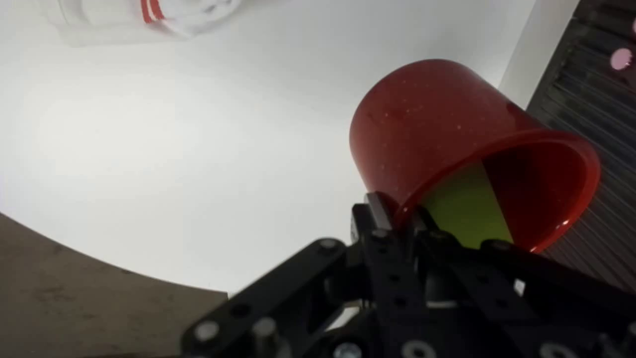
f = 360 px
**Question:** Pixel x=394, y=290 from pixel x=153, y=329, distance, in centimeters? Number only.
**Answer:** 213.4

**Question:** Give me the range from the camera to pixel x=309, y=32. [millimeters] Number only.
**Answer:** 343

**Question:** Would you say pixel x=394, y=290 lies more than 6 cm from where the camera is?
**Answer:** Yes.

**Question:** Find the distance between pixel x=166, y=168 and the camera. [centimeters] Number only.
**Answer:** 40.0

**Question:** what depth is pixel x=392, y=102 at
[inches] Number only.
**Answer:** 6.8

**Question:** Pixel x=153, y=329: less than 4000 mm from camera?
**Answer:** Yes.

